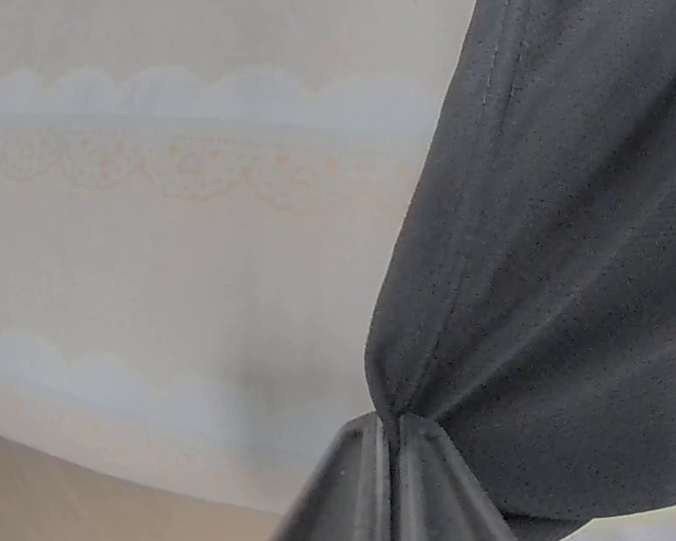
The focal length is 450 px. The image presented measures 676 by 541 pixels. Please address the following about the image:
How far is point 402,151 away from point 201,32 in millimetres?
67

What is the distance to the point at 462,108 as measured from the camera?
9.6 centimetres

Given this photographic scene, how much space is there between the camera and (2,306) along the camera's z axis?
121 mm

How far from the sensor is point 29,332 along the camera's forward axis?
11.9 centimetres

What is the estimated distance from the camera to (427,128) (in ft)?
0.331

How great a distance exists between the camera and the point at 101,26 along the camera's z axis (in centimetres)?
12.0

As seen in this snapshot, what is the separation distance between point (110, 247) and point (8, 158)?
5.3cm

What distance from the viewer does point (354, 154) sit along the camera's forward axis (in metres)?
0.104

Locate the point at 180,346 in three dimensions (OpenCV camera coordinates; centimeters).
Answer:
(-3.9, 1.9, 11.0)

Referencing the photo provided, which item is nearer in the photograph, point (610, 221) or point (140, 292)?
point (610, 221)

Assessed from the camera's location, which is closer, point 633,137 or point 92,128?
point 633,137

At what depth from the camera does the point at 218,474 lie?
11.3cm

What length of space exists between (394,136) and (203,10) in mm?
68

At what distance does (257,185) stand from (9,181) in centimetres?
8.4

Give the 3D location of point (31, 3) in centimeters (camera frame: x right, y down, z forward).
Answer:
(-11.2, -8.9, 12.6)

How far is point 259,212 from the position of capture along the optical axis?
0.354 feet

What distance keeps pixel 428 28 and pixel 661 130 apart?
0.212 feet

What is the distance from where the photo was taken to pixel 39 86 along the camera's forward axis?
0.403ft

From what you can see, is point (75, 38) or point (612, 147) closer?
point (612, 147)

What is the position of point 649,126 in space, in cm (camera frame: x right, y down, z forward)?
(7.5, -3.3, 8.9)
